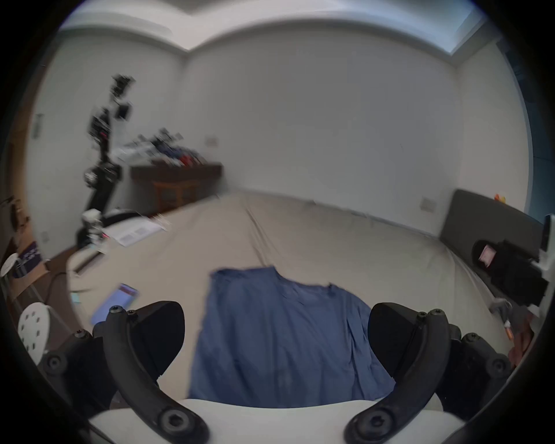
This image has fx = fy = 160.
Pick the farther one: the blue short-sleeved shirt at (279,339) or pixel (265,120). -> pixel (265,120)
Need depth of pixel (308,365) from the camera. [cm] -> about 22.8 centimeters
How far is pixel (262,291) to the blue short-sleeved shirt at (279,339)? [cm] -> about 13.8 centimeters
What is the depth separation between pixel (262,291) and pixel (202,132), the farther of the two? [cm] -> about 111.3 centimeters
